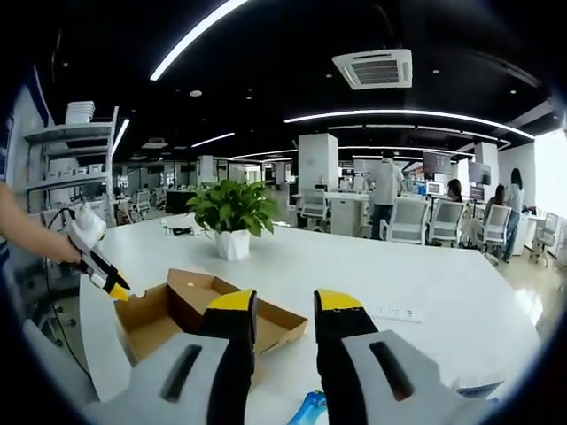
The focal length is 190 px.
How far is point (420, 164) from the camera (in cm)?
496.2
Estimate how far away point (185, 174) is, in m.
5.855
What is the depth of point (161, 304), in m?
0.333
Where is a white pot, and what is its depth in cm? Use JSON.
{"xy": [231, 239], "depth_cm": 68.9}
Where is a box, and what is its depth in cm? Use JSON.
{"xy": [195, 314], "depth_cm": 28.9}
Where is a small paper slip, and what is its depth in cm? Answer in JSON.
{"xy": [394, 312], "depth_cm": 36.2}
